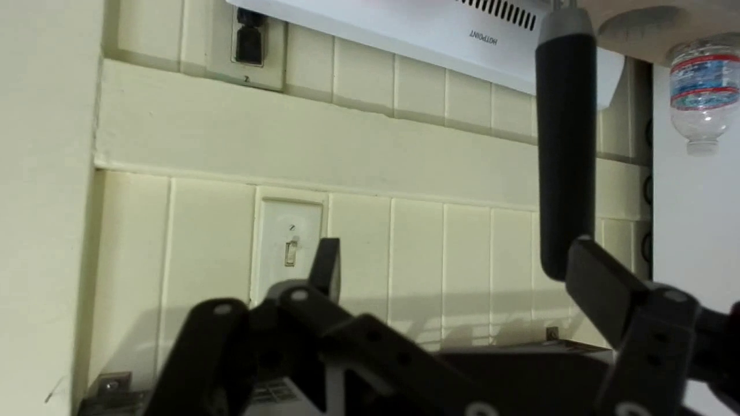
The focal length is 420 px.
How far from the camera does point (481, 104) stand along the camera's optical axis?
1.995 feet

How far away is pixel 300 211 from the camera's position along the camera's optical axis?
0.471 meters

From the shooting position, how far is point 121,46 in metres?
0.404

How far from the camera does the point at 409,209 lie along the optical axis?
538 mm

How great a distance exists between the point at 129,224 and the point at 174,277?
0.214 ft

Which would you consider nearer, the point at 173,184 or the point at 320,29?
the point at 173,184

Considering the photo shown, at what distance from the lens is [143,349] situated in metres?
0.398

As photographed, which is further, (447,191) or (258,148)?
(447,191)

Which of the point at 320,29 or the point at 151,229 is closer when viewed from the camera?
the point at 151,229

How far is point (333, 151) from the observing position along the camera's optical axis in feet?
1.592

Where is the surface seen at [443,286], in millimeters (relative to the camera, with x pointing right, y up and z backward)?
(92, -101, -559)

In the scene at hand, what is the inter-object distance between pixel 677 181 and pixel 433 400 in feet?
2.404

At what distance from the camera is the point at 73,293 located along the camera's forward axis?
36.5 centimetres

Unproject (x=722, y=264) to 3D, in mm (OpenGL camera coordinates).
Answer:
(481, -76, -585)

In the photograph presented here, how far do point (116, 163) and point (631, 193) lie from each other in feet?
2.517

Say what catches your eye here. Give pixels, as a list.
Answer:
- handle [566, 156]

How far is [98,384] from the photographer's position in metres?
0.379

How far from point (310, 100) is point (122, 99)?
181 millimetres
